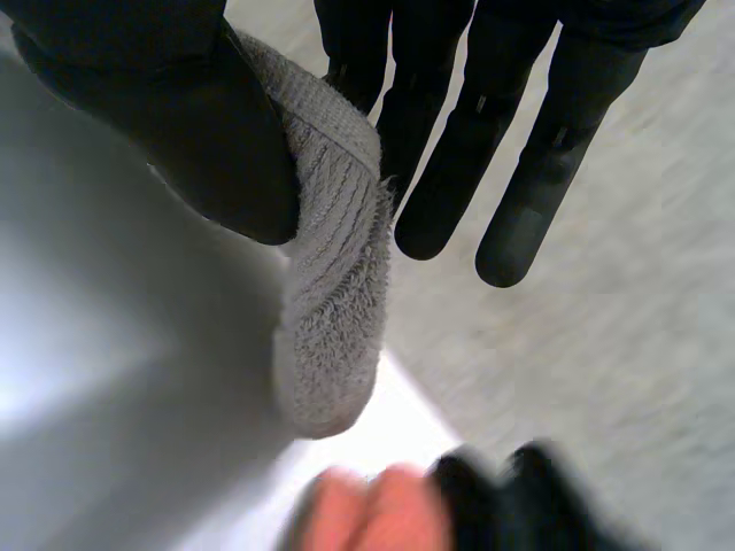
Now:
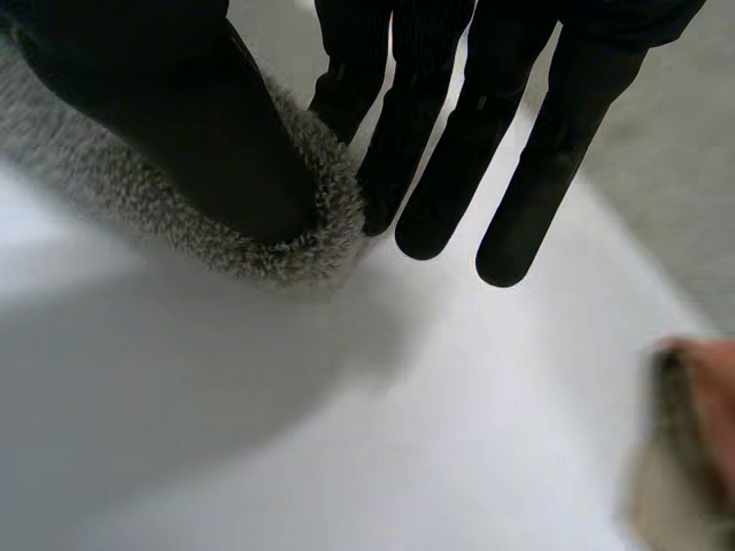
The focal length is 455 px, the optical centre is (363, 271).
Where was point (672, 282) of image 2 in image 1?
[401, 372]
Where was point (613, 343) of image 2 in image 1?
[242, 493]
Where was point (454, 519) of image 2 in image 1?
out of view
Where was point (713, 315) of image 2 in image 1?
[438, 403]
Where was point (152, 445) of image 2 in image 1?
out of view
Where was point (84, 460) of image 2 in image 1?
out of view
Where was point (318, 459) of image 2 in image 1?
out of view
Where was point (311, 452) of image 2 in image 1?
out of view
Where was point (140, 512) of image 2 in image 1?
out of view
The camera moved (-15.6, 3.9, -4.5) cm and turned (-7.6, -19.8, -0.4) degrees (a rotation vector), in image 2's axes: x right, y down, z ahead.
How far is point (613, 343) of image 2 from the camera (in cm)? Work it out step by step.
Same point in image 1: (242, 493)
Lens distortion: small
With the camera's turn undone = (242, 493) rotated by (7.6, 19.8, 0.4) degrees = (403, 417)
Shift in x = 403 - 613 = -210 px
Pixels from centre = 403 - 363 = 40 px
Depth = (focal length · move right - pixels from centre · move ahead) / shift = (455 · (-15.6) - 40 · (-4.5)) / (-210) = (-7098 - (-180)) / (-210) = -6918 / (-210) = 32.9 cm
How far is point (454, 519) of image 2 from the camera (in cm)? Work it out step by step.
Same point in image 1: out of view, so can't triangulate
Estimated depth ≈ 15.1 cm
